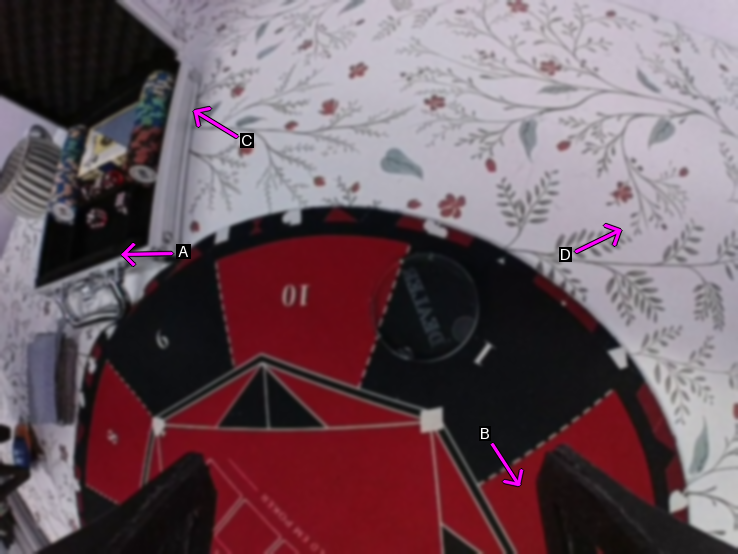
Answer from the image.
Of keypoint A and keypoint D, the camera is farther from keypoint A.
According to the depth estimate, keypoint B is 17.8 centimetres from the camera.
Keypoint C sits 33.0 centimetres from the camera.
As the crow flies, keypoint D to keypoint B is 15.3 centimetres.
